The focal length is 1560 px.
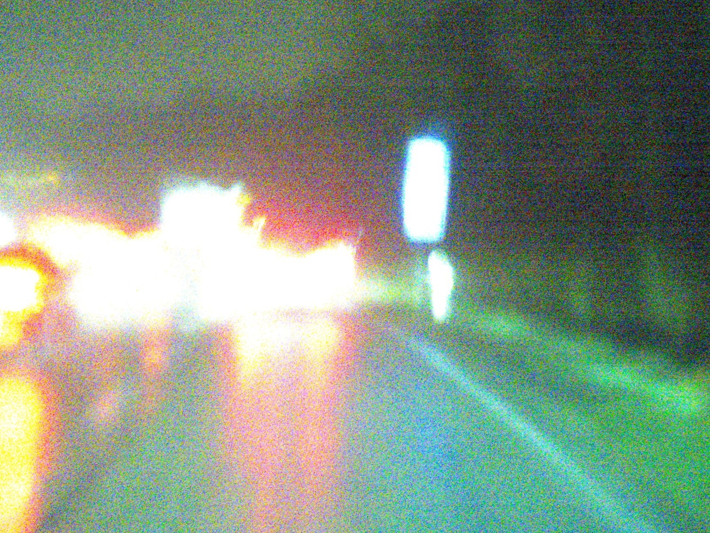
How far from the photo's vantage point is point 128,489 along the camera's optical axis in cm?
908

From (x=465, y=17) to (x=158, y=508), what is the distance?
83.5 ft

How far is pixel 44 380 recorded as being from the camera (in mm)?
15735

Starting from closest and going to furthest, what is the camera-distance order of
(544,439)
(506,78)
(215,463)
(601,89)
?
(215,463)
(544,439)
(506,78)
(601,89)

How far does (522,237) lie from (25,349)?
58.6 ft

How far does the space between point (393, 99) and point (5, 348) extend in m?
17.5

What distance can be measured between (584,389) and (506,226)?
18.3 metres

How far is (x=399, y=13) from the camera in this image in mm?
32589

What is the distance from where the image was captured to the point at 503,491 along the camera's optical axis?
9680mm

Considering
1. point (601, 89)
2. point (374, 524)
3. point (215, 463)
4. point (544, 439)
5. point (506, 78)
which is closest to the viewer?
point (374, 524)

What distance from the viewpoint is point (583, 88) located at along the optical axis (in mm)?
32548

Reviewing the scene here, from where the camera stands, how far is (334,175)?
108 feet

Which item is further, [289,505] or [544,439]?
[544,439]

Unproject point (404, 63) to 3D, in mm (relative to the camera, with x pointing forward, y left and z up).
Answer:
(32851, -1046, 4252)

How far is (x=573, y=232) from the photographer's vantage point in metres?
32.7

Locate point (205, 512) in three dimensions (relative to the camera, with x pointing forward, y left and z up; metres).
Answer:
(8.31, 0.80, -1.30)

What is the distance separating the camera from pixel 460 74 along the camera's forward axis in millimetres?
32647

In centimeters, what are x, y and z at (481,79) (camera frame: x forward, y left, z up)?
(3277, -266, 389)

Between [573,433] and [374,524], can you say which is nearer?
[374,524]

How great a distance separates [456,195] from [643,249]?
18.5 feet

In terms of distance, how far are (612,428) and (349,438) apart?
6.98 feet

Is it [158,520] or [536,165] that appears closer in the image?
[158,520]

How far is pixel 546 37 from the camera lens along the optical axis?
32.5 m
